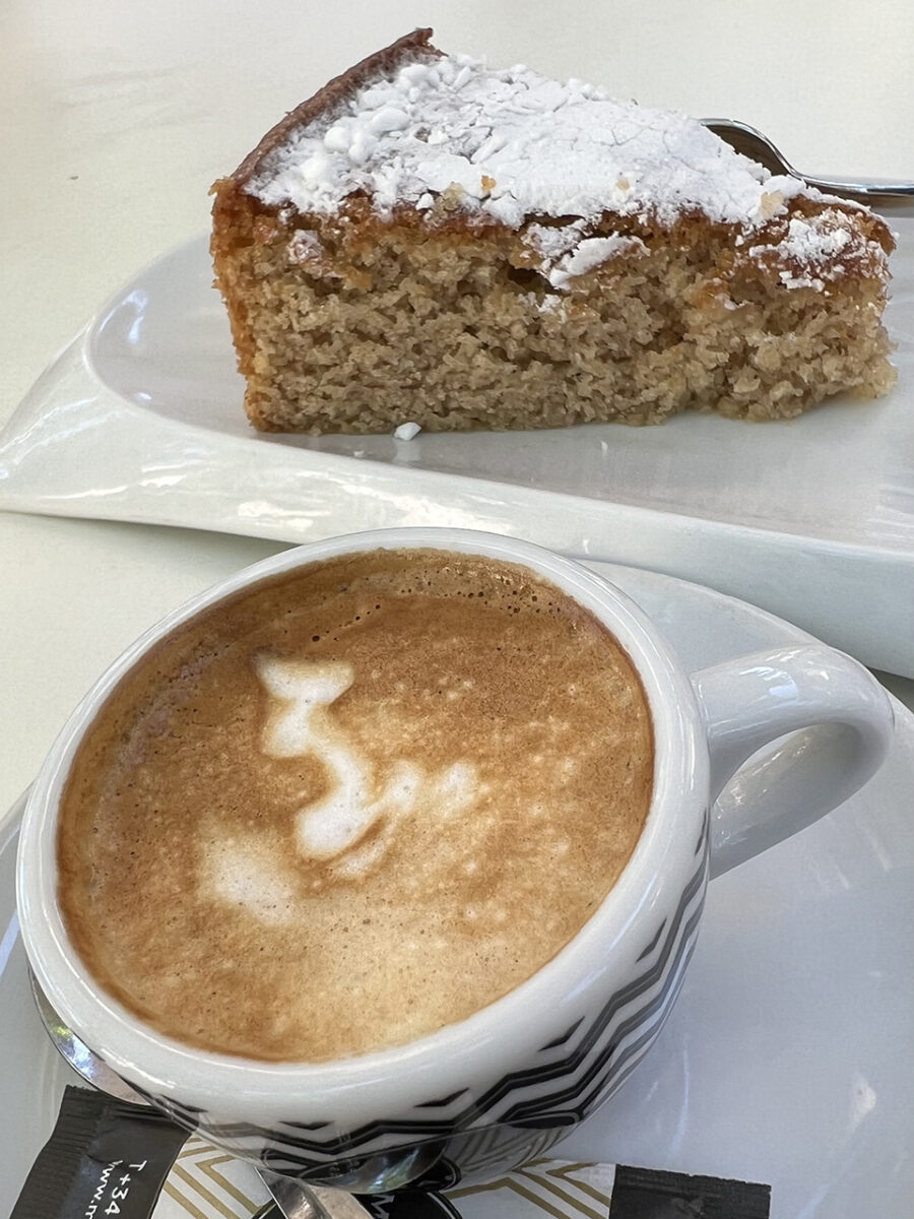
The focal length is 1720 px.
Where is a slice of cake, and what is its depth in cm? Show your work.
Position in the image: (529, 260)
Edge pixels: (217, 231), (885, 294)
Apparent size = √((885 − 217)² + (294 − 231)²) = 671 px
Actual size ≈ 13.3 cm
Distance from the camera = focal length × actual size / apparent size = 1720 × 13.3 / 671 = 34.1 cm
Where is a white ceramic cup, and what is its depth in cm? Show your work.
Position in the image: (553, 1011)
Edge pixels: (157, 1102), (883, 700)
Apparent size = √((883 − 157)² + (1102 − 700)²) = 830 px
Actual size ≈ 9.3 cm
Distance from the camera = focal length × actual size / apparent size = 1720 × 9.3 / 830 = 19.3 cm
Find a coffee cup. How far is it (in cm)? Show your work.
Position in the image: (407, 845)
Edge pixels: (36, 973), (883, 693)
Apparent size = √((883 − 36)² + (973 − 693)²) = 892 px
Actual size ≈ 10.6 cm
Distance from the camera = focal length × actual size / apparent size = 1720 × 10.6 / 892 = 20.4 cm
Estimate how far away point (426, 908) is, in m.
0.201
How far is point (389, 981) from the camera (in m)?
0.194
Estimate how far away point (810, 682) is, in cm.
20.0
